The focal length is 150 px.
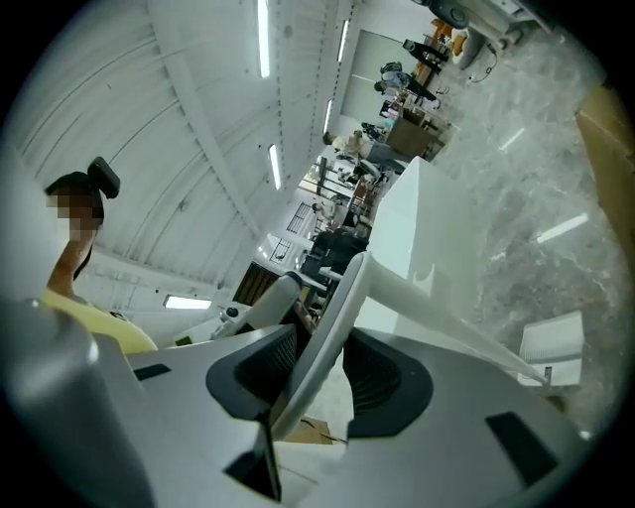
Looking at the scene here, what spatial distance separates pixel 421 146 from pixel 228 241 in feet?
12.540

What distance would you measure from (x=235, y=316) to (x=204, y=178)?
2440 millimetres

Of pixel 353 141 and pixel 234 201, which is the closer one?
pixel 353 141

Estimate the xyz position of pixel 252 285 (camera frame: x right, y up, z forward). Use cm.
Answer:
(-194.9, -93.0, 416.6)

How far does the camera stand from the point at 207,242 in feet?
7.701

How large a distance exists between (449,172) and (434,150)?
813mm

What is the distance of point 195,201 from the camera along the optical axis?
1753 mm

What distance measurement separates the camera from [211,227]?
7.567ft

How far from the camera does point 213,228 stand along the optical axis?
92.87 inches

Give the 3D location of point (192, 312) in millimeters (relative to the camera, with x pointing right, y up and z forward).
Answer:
(-2553, -1186, 2417)

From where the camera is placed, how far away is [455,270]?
632mm

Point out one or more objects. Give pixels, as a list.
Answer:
- long white handle [397,287]

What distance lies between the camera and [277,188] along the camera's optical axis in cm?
333.6

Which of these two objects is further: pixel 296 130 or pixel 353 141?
pixel 296 130

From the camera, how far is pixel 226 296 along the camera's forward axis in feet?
11.115

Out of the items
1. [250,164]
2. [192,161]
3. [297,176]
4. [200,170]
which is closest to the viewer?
[192,161]

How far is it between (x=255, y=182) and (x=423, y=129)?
314.0cm

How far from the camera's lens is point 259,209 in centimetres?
362.7
